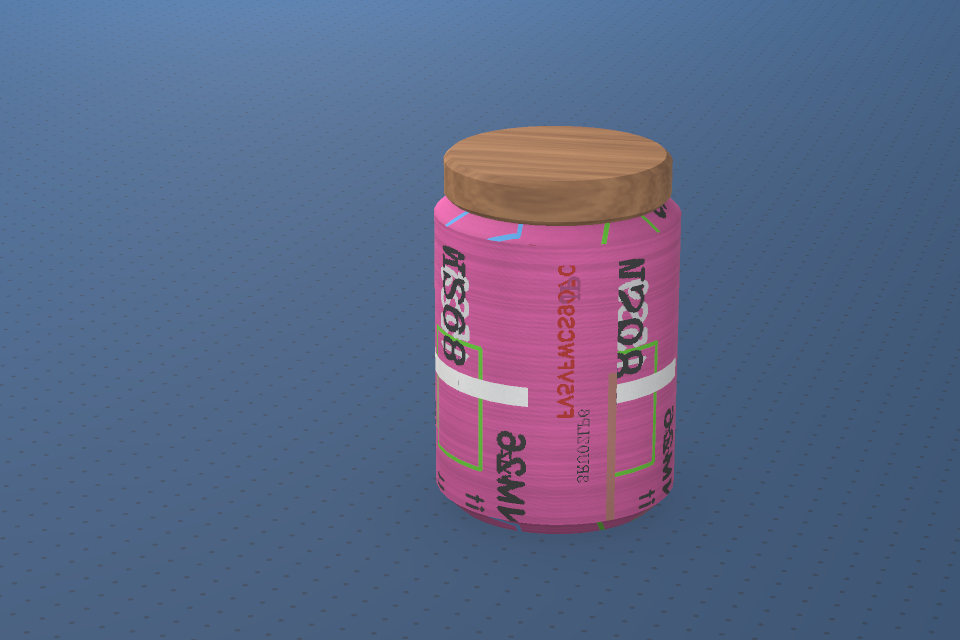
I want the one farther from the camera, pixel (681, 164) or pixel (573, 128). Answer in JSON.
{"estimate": "pixel (681, 164)"}
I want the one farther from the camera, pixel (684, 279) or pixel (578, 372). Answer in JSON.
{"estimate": "pixel (684, 279)"}
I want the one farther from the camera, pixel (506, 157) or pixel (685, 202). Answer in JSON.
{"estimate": "pixel (685, 202)"}
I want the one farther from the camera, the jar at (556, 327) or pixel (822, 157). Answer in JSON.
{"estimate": "pixel (822, 157)"}
